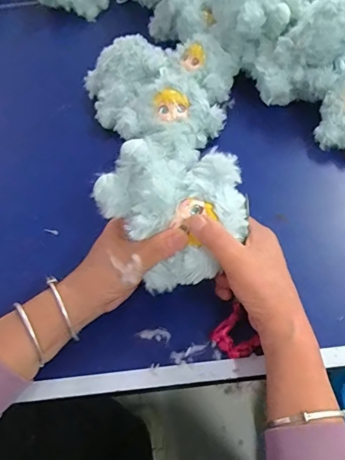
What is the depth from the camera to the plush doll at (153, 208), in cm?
35.7
